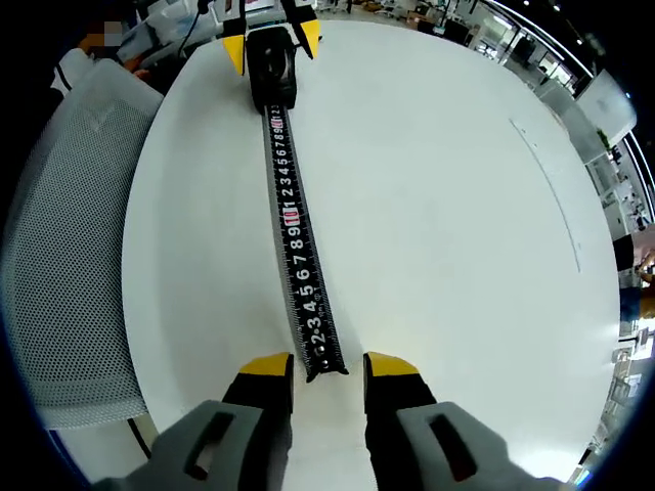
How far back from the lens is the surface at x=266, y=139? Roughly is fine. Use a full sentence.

The surface at x=266, y=139 lies at roughly 0.17 m from the camera.

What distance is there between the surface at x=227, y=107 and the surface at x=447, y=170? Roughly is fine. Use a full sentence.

The segment joining the surface at x=227, y=107 and the surface at x=447, y=170 has a length of 0.25 m.

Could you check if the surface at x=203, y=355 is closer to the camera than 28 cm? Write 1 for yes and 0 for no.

1

